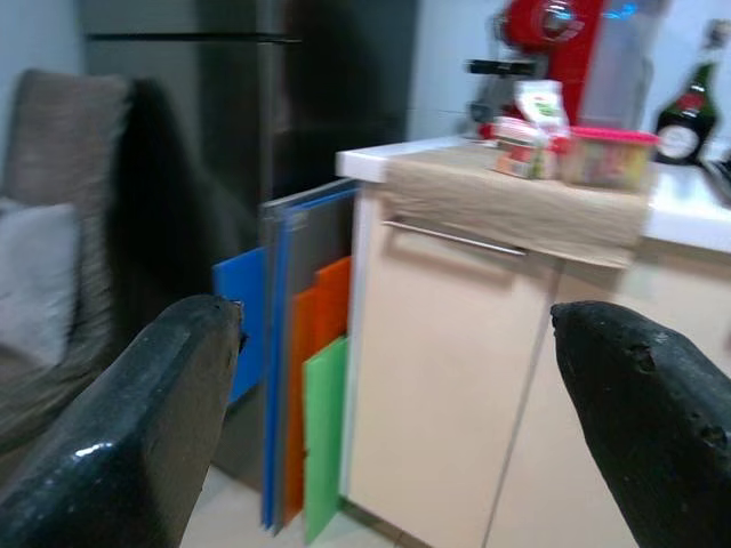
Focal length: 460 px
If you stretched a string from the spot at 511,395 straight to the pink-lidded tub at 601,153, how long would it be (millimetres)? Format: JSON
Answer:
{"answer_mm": 357}
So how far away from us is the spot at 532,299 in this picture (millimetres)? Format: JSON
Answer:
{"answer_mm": 621}
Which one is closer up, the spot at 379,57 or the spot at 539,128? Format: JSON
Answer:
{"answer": "spot at 539,128"}
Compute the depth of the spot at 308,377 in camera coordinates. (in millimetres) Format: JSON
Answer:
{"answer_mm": 791}
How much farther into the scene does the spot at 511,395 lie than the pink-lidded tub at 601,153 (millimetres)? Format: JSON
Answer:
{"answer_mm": 148}
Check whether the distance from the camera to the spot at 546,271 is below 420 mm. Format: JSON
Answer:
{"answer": false}
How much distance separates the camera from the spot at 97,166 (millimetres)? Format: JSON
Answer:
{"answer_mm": 817}
